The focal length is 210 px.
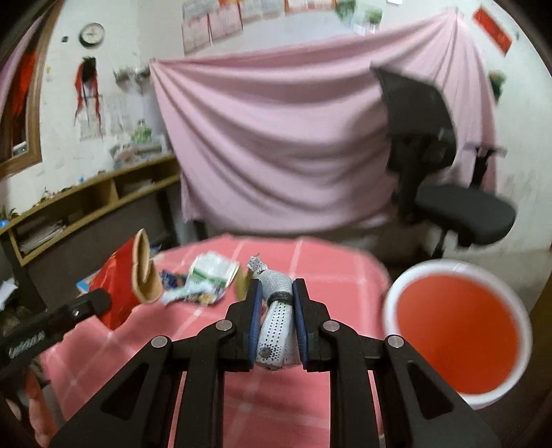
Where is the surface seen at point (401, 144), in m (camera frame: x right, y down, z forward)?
(0.367, -0.246, 0.492)

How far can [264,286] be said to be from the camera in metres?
0.119

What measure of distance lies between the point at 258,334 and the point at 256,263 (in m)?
0.064

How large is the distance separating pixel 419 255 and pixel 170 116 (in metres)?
1.579

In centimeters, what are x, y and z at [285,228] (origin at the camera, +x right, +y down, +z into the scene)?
(6.0, -1.1, 108.6)

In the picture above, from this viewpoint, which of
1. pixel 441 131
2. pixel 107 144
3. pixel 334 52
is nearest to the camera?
pixel 441 131

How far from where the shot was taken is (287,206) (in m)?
1.048

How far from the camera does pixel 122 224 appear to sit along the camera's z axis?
3.494 feet

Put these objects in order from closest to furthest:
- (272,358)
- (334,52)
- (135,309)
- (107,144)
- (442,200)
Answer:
(272,358)
(135,309)
(442,200)
(334,52)
(107,144)

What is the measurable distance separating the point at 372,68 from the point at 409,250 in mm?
945

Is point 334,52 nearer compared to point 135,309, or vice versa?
point 135,309

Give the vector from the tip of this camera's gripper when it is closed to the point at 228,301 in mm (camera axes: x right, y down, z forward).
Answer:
(-61, 59, 140)

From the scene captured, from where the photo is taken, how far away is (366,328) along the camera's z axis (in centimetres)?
20.9

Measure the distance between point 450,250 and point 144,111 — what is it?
6.527 ft

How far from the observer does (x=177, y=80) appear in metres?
0.877

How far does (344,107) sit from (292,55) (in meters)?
0.355

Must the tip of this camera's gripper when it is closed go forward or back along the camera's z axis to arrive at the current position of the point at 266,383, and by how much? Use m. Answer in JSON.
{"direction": "forward", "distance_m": 0.028}

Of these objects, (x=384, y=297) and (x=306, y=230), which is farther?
(x=306, y=230)

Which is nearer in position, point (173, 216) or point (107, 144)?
point (107, 144)

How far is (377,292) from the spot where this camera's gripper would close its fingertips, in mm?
221

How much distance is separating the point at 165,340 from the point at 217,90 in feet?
3.792

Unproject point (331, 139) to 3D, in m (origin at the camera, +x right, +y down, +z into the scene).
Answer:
(0.255, -0.402, 0.856)

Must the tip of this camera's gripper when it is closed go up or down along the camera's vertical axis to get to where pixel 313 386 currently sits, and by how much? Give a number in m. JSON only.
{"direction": "down", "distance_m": 0.104}

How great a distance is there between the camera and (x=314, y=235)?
115.1 cm

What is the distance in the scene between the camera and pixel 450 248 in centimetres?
73.0

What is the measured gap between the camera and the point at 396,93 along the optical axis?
1.792 ft

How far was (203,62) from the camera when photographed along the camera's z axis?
2.692 feet
